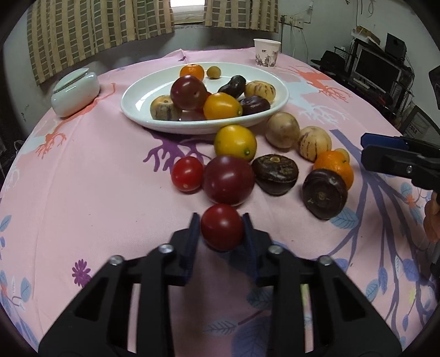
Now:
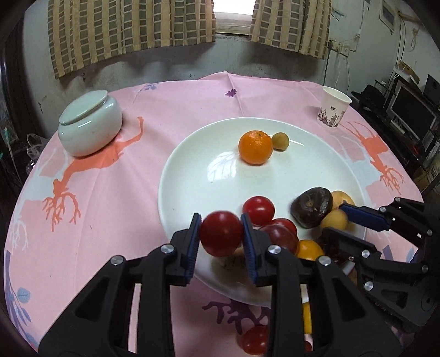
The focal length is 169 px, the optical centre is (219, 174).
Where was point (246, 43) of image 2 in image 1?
[202, 29]
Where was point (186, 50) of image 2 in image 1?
[150, 43]
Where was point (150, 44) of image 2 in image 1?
[118, 42]
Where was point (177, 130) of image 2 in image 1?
hidden
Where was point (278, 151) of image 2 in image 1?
[212, 79]
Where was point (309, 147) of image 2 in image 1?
[239, 73]
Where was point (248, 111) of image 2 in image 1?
hidden
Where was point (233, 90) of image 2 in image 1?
[183, 57]
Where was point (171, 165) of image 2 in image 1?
[131, 88]
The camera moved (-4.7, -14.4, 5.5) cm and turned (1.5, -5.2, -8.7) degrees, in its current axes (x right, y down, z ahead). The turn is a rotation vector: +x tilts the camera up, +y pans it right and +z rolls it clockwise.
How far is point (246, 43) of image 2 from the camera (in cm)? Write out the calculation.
Match in image 1: (202, 29)
Lens distortion: too large to triangulate
Depth ≈ 68.4 cm
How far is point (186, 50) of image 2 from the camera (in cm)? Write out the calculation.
Match in image 1: (150, 43)
Lens distortion: too large to triangulate
Depth ≈ 68.0 cm
